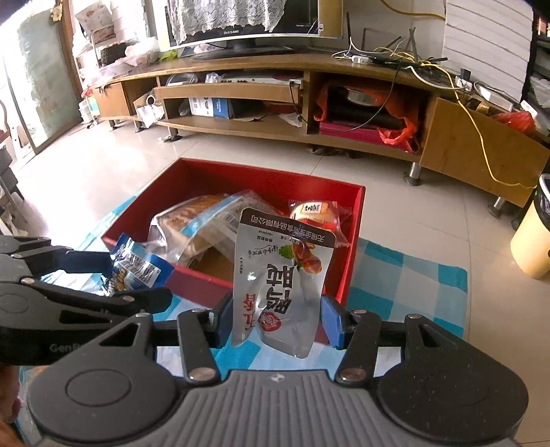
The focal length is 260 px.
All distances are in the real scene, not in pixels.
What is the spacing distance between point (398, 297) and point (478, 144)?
60.9cm

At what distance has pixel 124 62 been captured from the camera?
3.016 ft

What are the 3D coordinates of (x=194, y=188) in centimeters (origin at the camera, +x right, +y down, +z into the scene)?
(-13.5, -8.2, 39.9)

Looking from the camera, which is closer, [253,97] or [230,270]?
[230,270]

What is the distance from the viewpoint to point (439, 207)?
0.747 m

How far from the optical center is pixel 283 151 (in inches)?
38.77

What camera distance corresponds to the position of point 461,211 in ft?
2.387

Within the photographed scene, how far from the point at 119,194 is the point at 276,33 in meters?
0.887

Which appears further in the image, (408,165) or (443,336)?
(408,165)

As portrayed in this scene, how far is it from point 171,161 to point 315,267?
3.468 ft

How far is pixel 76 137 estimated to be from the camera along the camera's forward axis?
61.61 inches

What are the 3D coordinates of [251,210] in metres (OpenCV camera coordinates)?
(-0.015, -0.016, 0.148)

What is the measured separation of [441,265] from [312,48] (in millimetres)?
1023

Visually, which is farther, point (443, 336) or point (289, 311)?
point (289, 311)

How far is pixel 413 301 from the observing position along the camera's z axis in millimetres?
267

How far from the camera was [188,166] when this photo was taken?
1.224ft

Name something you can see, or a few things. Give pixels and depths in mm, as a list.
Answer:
- silver pouch (282, 281): 140 mm
- box (354, 234): 250 mm

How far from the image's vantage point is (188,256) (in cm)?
26.8
